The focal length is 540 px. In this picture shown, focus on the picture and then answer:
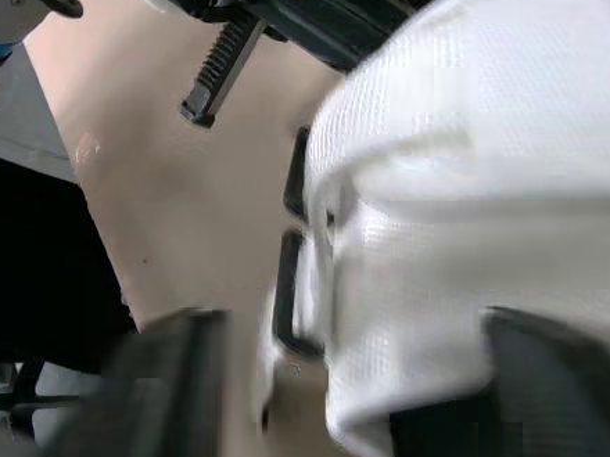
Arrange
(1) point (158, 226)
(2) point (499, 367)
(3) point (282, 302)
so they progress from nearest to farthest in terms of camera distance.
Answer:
(2) point (499, 367), (3) point (282, 302), (1) point (158, 226)

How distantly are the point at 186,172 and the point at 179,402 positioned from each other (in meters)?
0.203

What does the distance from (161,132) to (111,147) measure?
1.62 inches

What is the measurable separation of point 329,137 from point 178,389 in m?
0.068

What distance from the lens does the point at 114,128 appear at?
0.306m

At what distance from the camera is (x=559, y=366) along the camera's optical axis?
77mm

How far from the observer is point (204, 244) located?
238 millimetres

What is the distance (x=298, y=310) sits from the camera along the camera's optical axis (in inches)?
4.86

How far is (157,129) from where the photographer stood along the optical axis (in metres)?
0.283

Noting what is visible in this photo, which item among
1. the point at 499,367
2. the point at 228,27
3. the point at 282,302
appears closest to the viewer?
the point at 499,367

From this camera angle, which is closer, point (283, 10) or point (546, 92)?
point (546, 92)

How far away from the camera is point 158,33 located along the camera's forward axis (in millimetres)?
307

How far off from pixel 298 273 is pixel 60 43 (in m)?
0.326

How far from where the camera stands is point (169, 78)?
28.9 centimetres

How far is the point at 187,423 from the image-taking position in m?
0.066

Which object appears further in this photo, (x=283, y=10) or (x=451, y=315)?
(x=283, y=10)

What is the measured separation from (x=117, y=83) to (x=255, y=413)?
0.705ft

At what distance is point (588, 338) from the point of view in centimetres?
8.5

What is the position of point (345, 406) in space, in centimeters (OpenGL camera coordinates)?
(0.9, -3.9, -11.5)

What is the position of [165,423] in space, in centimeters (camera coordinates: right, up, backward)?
(-1.6, -2.3, -6.2)

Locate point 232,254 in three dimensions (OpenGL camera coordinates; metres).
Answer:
(-0.031, -0.011, -0.227)

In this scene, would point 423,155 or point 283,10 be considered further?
point 283,10

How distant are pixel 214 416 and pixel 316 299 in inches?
1.90
